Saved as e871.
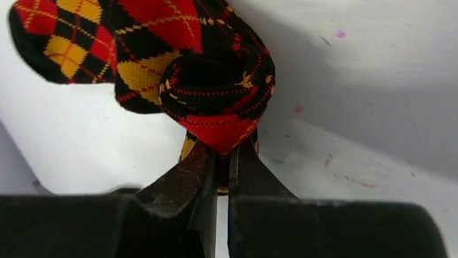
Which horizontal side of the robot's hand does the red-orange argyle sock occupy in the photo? left
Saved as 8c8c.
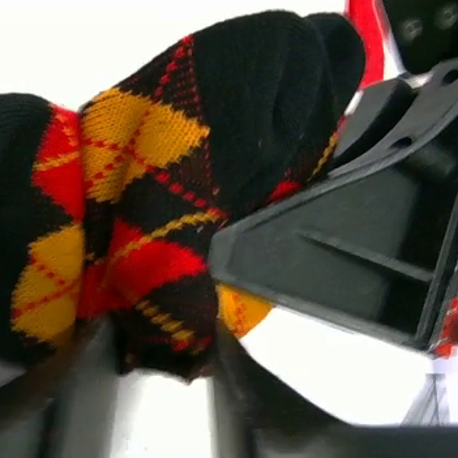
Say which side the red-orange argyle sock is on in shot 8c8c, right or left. left
